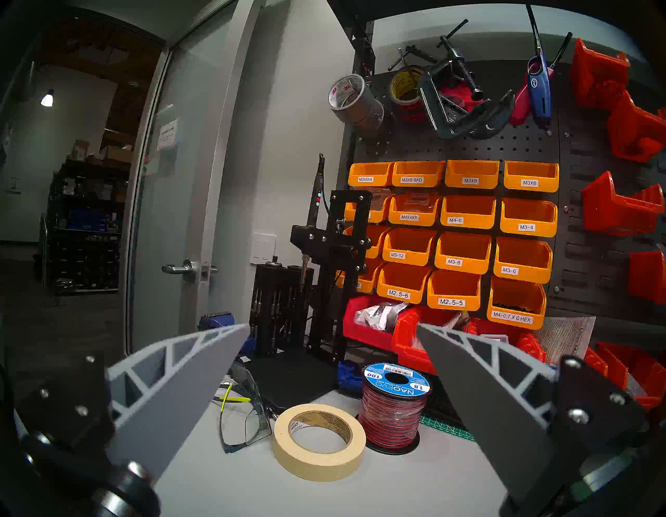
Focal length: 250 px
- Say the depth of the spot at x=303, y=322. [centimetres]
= 56.4
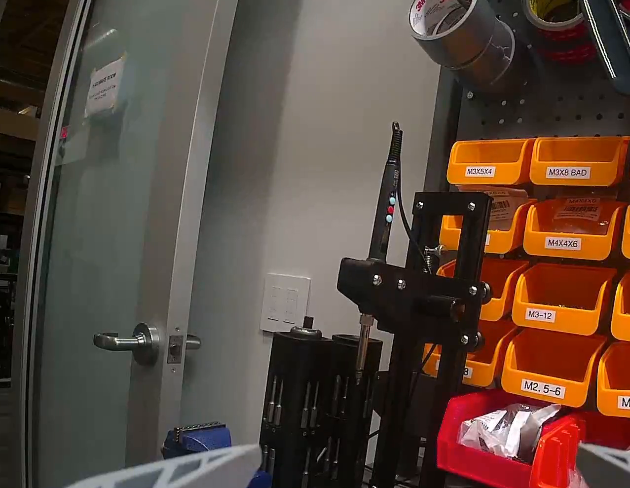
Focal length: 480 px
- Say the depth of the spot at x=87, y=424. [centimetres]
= 131.1
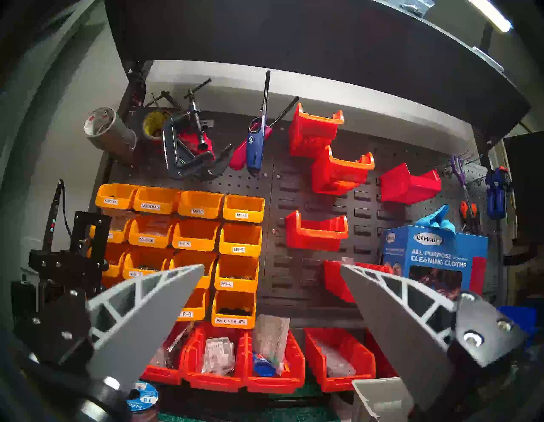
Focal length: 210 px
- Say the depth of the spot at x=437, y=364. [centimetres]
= 4.7
